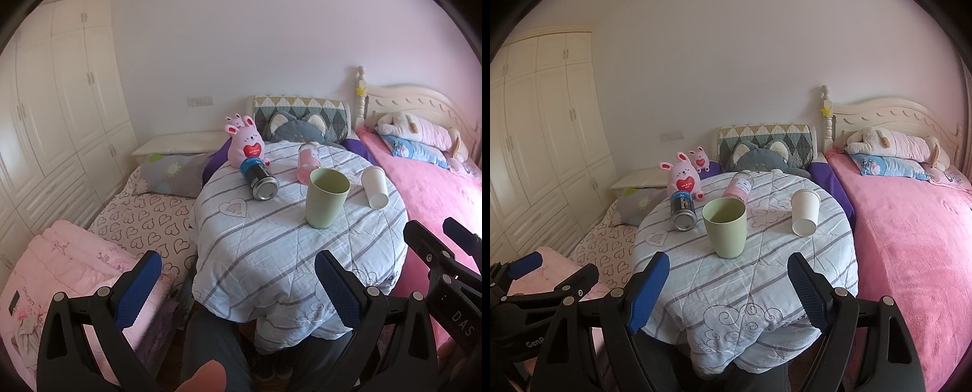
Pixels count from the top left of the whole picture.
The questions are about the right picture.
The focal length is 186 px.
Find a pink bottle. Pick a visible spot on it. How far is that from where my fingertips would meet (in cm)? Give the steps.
Where the fingertips would meet: at (728, 257), depth ~ 12.9 cm
Pink bottle: at (740, 187), depth ~ 47.7 cm
Ahead = object depth - fingertip depth = 47.7 - 12.9 = 34.8 cm
Right of the fingertips ~ 3.3 cm
Down from the fingertips ~ -8.5 cm
Total distance = sqrt(ahead**2 + right**2 + down**2) = sqrt(34.8**2 + 3.3**2 + (-8.5)**2) = 36.0 cm
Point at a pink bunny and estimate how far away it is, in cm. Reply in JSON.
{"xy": [684, 178], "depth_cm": 54.7}
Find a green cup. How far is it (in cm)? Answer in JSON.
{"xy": [725, 228], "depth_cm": 29.8}
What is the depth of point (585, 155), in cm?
151.6
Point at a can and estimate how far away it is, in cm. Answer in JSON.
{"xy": [683, 210], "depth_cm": 42.2}
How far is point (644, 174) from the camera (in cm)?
170.7
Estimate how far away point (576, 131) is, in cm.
134.9
